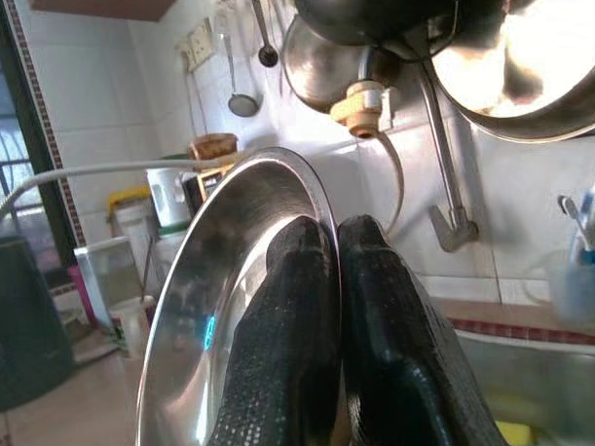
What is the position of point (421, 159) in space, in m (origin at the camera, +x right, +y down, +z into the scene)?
(0.187, -0.097, 0.591)

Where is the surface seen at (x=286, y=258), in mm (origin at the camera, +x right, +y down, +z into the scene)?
(-2, 7, 75)

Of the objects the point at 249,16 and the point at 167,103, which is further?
the point at 167,103

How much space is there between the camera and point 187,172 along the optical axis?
0.804m

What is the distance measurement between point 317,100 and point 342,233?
19.55 inches

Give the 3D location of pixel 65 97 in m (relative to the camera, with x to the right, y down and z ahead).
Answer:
(-0.605, -0.327, 1.008)

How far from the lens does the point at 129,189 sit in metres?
1.010

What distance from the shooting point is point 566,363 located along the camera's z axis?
425 mm

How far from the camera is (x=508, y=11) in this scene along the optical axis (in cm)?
39.5

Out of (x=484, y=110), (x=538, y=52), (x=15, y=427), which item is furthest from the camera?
(x=15, y=427)

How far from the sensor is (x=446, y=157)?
0.532m

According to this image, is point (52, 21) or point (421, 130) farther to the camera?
point (52, 21)

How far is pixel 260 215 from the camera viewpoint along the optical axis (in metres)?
0.188

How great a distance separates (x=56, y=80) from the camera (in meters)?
0.997

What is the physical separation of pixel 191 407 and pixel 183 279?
6.2cm

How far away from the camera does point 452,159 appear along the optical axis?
21.78 inches

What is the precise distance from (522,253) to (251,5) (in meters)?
0.649

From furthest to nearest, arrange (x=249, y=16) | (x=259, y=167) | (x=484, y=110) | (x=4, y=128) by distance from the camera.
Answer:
(x=4, y=128) → (x=249, y=16) → (x=484, y=110) → (x=259, y=167)

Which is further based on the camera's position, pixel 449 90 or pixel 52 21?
pixel 52 21

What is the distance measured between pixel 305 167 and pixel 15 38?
1.162m

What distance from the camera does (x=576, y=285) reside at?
42.7cm

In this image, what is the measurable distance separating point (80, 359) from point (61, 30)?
82.8 cm

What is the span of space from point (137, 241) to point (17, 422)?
20.90 inches
